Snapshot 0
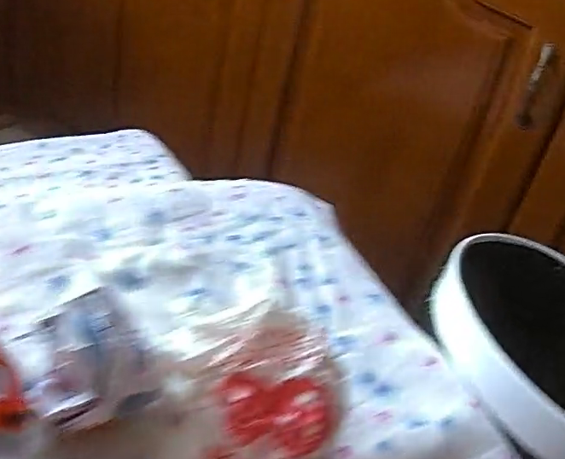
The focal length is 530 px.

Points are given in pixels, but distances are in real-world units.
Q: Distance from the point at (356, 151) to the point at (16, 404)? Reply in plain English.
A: The actual distance between the point at (16, 404) and the point at (356, 151) is close to 652 mm.
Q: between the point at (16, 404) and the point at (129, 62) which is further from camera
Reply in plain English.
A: Seen from the camera, of the point at (16, 404) and the point at (129, 62) the further one is the point at (129, 62).
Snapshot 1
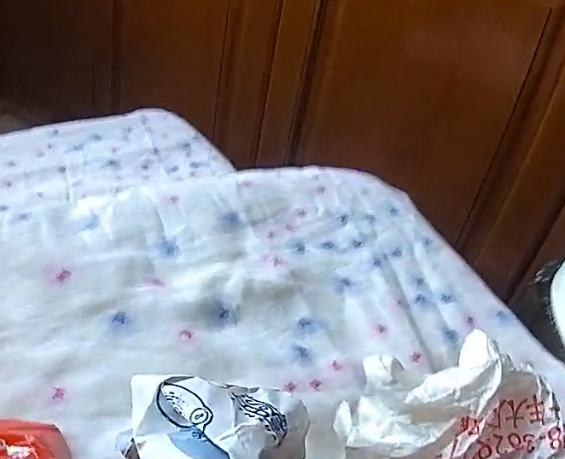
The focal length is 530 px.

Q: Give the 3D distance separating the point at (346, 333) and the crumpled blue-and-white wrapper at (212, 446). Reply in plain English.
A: The distance of the point at (346, 333) from the crumpled blue-and-white wrapper at (212, 446) is about 132 mm.
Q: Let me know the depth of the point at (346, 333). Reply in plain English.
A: In this image, the depth of the point at (346, 333) is roughly 220 mm.
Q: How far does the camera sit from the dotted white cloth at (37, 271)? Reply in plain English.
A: The dotted white cloth at (37, 271) has a depth from the camera of 212 mm.
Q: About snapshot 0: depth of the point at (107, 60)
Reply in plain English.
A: The point at (107, 60) is at a depth of 1070 mm.
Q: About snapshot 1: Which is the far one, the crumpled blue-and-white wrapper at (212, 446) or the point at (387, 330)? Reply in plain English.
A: In terms of distance to the camera, between the crumpled blue-and-white wrapper at (212, 446) and the point at (387, 330) the larger belongs to the point at (387, 330).
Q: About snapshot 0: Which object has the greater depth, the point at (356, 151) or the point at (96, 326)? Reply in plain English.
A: Of the point at (356, 151) and the point at (96, 326), the one with the larger depth is the point at (356, 151).
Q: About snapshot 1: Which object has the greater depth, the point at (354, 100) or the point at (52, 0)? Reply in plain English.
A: Of the point at (354, 100) and the point at (52, 0), the camera is farther from the point at (52, 0).
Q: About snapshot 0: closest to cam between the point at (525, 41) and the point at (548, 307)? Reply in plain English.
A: Of the point at (525, 41) and the point at (548, 307), the shallower in depth is the point at (548, 307).
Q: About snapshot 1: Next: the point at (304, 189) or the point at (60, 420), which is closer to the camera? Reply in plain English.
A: Out of the point at (304, 189) and the point at (60, 420), closest to the camera is the point at (60, 420).
